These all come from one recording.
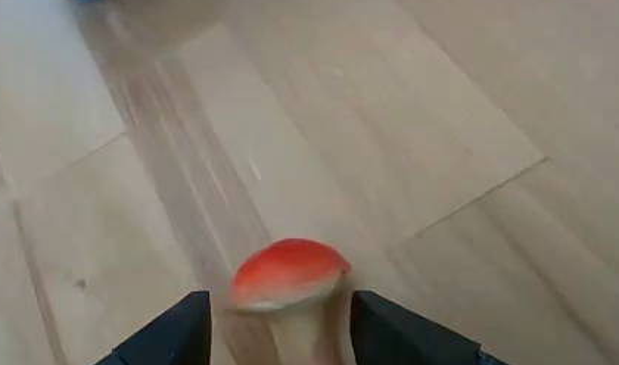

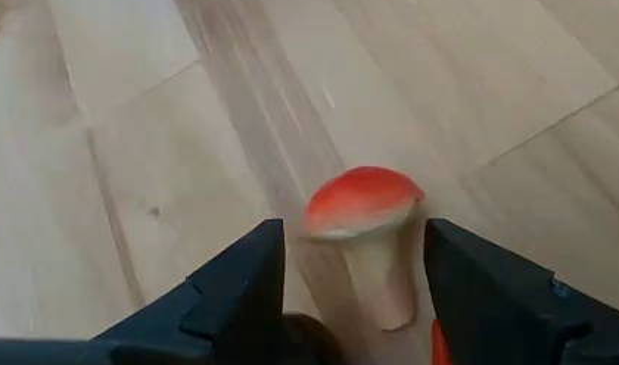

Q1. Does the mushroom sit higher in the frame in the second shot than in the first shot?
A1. yes

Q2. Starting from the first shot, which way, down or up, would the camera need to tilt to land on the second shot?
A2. down

